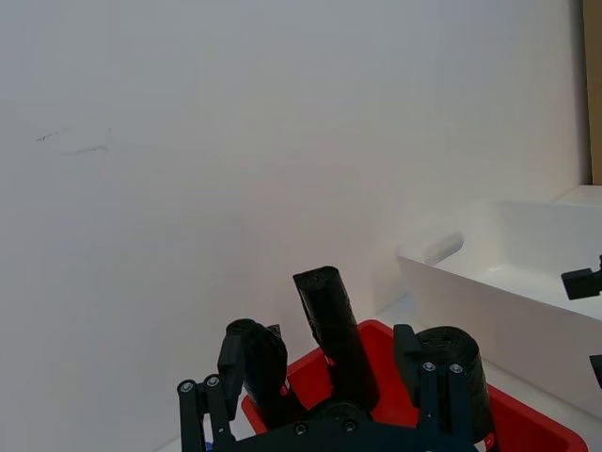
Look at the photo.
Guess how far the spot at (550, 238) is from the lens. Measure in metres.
The depth is 0.494 m.
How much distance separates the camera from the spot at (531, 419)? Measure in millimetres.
The camera is 270 mm from the spot at (531, 419).
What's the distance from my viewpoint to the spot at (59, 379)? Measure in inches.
15.4 in.
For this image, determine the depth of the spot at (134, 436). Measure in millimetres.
The camera is 432 mm from the spot at (134, 436).
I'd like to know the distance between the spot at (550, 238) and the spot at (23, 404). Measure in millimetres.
It's about 653 mm.
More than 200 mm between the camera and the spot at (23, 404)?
yes
